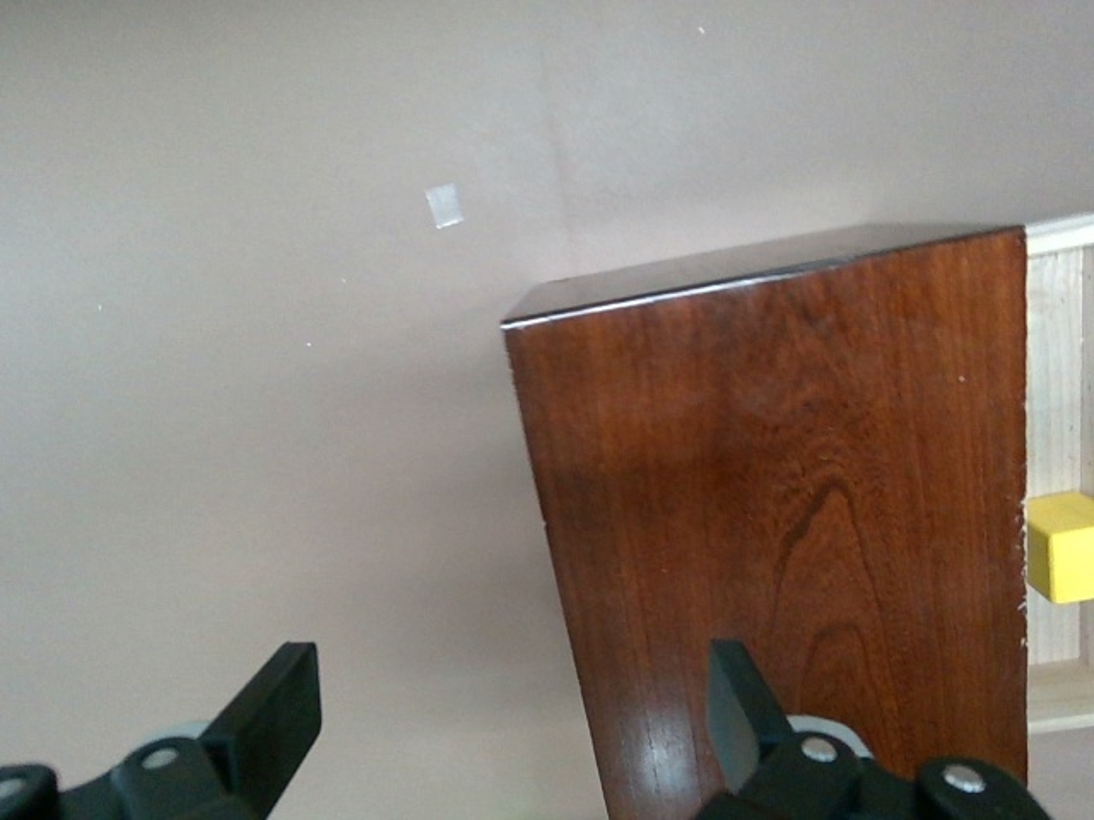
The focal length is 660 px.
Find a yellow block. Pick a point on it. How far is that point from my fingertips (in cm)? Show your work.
Where the fingertips would meet: at (510, 667), depth ≈ 16.4 cm
Yellow block: at (1062, 520), depth ≈ 40.5 cm
Ahead = object depth − fingertip depth = 40.5 − 16.4 = 24.1 cm
Right of the fingertips ≈ 32.5 cm
Down from the fingertips ≈ 0.1 cm
Total distance = √(ahead² + right² + down²) = √(24.1² + 32.5² + 0.1²) = 40.5 cm
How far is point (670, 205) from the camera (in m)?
0.518
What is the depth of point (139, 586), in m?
0.644
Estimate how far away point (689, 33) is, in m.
0.485
